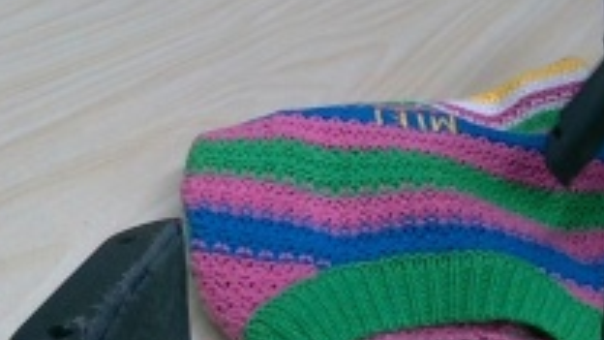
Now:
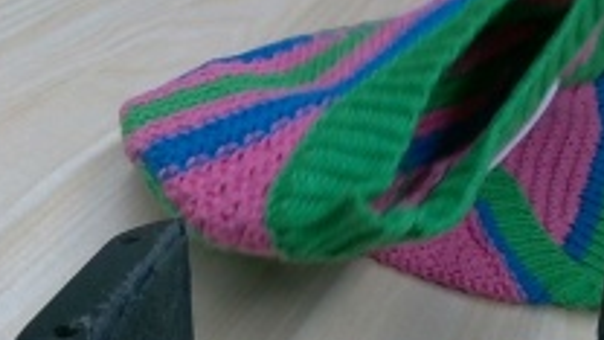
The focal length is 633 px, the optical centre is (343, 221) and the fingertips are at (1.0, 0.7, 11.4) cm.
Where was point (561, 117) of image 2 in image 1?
out of view
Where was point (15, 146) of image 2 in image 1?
[127, 180]
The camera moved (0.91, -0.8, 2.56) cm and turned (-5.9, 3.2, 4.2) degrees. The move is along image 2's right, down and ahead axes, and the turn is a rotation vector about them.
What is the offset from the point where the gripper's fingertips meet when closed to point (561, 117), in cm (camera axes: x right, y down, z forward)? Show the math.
Same point in image 1: out of view, so can't triangulate
Depth: about 23.1 cm
Right of the camera = (x - centre x) * depth / focal length = (561 - 343) * 23.1 / 633 = 8.0 cm
Down from the camera = (y - centre y) * depth / focal length = (117 - 221) * 23.1 / 633 = -3.8 cm
From the fingertips = (right, down, depth) - fingertips = (8.0, -3.8, 23.1) - (1.0, 0.7, 11.4) = (7.0, -4.5, 11.7) cm
Would the fingertips close on that exact spot? no
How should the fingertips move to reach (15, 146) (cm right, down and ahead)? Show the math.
Same point in image 1: (127, 180)
Lens distortion: small
Without the rotation = (127, 180) rotated by (5.9, -3.2, -4.2) degrees = (79, 130)
Disparity in x = 79 - 15 = 64 px
Pixels from centre = 79 - 343 = -264 px
Depth = (focal length * move right - pixels from centre * move ahead) / disparity = (633 * 0.91 - (-264) * 2.56) / 64 = (576.03 - (-675.84)) / 64 = 1251.87 / 64 = 19.6 cm
Right of the camera = (x - centre x) * depth / focal length = (15 - 343) * 19.6 / 633 = -10.2 cm
Down from the camera = (y - centre y) * depth / focal length = (146 - 221) * 19.6 / 633 = -2.3 cm
From the fingertips = (right, down, depth) - fingertips = (-10.2, -2.3, 19.6) - (1.0, 0.7, 11.4) = (-11.2, -3.0, 8.2) cm
Would the fingertips close on that exact spot? no
